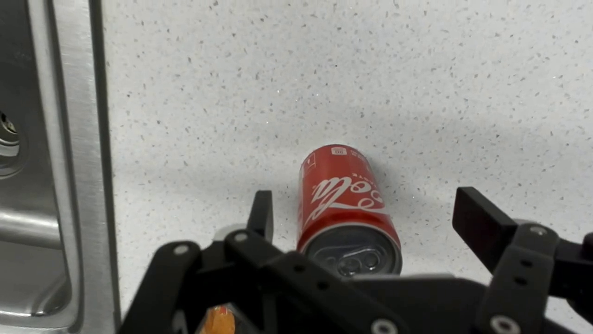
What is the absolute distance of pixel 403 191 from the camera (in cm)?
27.5

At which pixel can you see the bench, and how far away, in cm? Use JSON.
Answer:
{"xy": [240, 92], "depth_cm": 24.3}

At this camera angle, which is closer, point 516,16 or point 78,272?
point 516,16

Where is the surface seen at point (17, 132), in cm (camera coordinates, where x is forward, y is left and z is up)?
(40.6, 33.9, 3.6)

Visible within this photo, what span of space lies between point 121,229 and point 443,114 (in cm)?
28.2

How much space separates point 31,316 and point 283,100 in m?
0.338

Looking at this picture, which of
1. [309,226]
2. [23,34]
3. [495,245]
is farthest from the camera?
[23,34]

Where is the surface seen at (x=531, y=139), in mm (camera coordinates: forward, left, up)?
(254, -174, 18)

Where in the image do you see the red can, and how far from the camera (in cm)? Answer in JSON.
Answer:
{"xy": [345, 195], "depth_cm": 18.7}

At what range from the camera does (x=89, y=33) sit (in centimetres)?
22.4

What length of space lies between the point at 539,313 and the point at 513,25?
0.212 meters

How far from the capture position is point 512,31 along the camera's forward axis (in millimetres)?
222

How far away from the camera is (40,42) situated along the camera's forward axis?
0.761 feet

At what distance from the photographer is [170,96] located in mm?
245

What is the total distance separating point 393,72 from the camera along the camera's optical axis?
0.770 feet

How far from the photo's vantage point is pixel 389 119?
0.819ft

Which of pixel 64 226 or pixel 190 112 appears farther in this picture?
pixel 64 226

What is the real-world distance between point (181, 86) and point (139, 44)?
0.038 meters

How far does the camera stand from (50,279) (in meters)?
0.370
